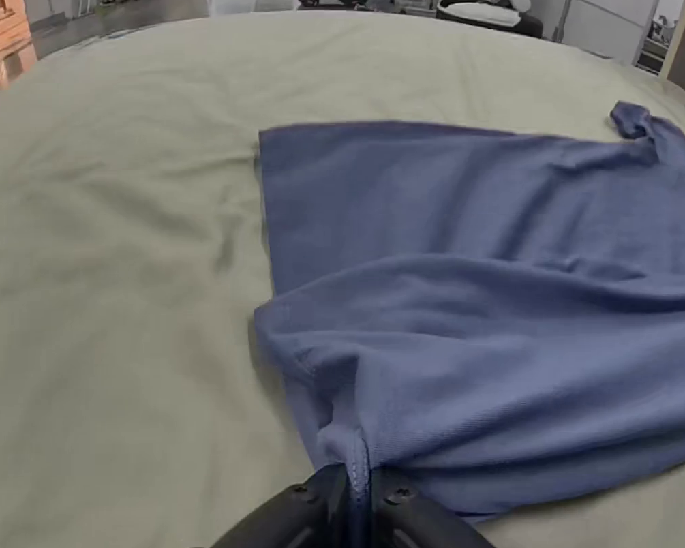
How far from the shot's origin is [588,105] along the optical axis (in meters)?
0.502

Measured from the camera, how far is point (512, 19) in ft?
6.777

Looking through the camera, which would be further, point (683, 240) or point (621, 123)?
point (621, 123)

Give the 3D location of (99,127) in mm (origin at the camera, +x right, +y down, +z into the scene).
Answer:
(-275, -170, 368)

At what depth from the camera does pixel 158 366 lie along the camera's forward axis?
6.94 inches

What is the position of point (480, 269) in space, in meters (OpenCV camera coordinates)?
(0.070, -0.003, 0.188)

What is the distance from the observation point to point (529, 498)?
12.7 cm

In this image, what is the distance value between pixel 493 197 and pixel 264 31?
0.626 m

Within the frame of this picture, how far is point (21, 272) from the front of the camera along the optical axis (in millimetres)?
217

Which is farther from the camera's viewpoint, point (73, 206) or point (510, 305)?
point (73, 206)

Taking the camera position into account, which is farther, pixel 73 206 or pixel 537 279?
pixel 73 206

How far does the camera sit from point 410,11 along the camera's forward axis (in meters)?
3.220

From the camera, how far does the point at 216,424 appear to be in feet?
0.520

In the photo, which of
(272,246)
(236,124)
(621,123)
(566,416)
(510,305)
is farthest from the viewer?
(621,123)

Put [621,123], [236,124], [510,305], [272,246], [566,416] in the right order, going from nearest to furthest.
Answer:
1. [566,416]
2. [510,305]
3. [272,246]
4. [236,124]
5. [621,123]

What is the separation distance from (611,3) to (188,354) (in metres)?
3.624

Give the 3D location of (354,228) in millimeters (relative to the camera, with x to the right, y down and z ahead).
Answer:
(8, -28, 239)

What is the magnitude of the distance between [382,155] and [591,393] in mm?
233

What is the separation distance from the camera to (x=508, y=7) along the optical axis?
2151mm

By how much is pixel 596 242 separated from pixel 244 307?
24.7 cm

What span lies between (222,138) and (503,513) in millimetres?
352

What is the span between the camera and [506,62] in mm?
608

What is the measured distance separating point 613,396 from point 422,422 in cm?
10.0
